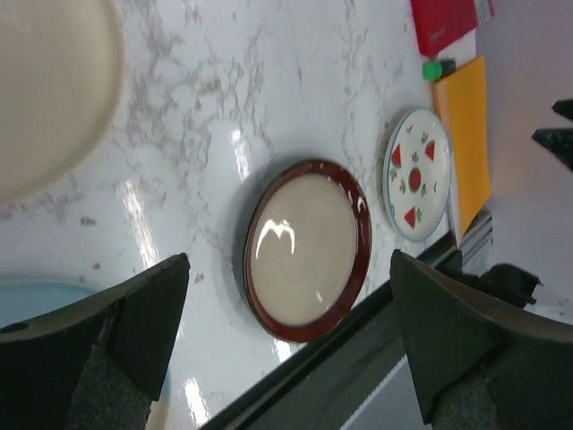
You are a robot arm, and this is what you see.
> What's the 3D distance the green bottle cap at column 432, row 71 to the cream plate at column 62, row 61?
around 51.2 cm
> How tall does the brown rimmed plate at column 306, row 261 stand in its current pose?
around 1.8 cm
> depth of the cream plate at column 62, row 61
around 22.7 cm
